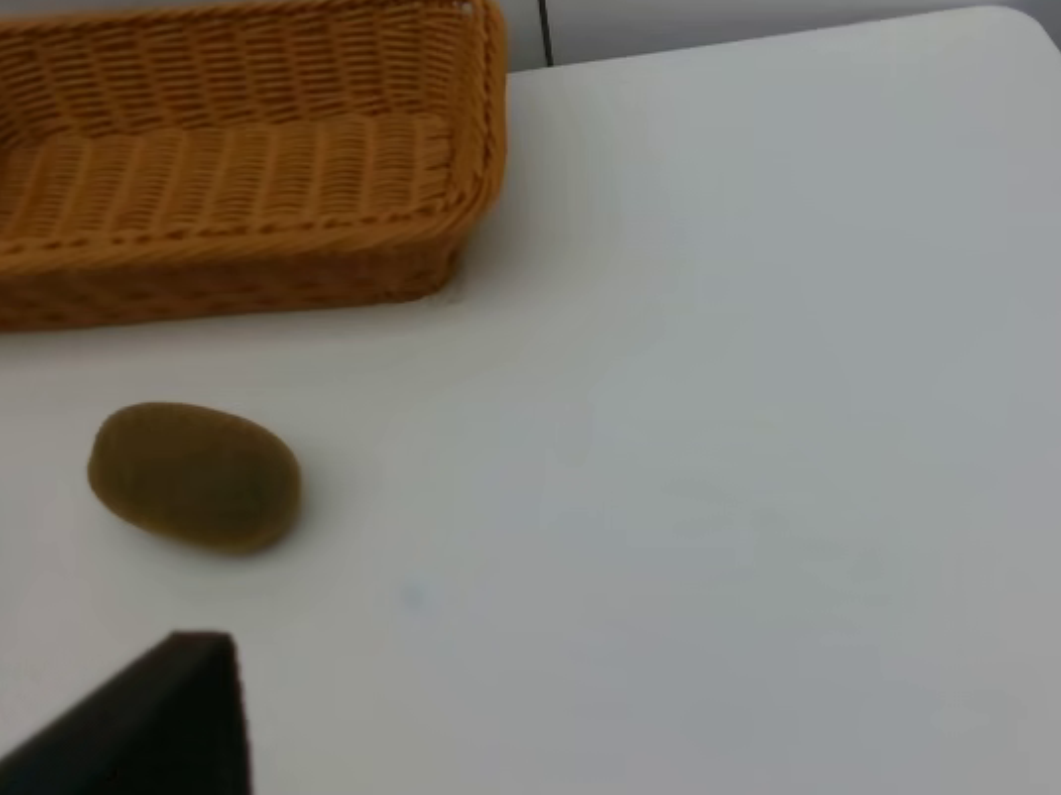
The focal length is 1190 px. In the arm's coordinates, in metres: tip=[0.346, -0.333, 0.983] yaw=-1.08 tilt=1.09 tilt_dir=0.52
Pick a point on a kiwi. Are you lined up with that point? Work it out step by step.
Kiwi: pixel (205, 478)
Spot straight below the gripper: below the picture
Offset right in the picture: about -0.166 m
Offset up in the picture: about 0.197 m
Picture right, in the arm's axes = (cos(yaw), sin(yaw)) = (cos(-1.08), sin(-1.08)) = (0.471, -0.882)
Picture up, in the arm's axes = (-sin(yaw), cos(yaw)) = (0.882, 0.471)
Move = offset right * picture right + offset up * picture up = -0.166 * (0.471, -0.882) + 0.197 * (0.882, 0.471) = (0.096, 0.239) m
Target = tip + move = (0.346, -0.333) + (0.096, 0.239) = (0.442, -0.094) m
Distance to move = sqrt(0.096^2 + 0.239^2) = 0.258 m
Lined up (within 0.02 m)? 0.258 >= 0.02, so no
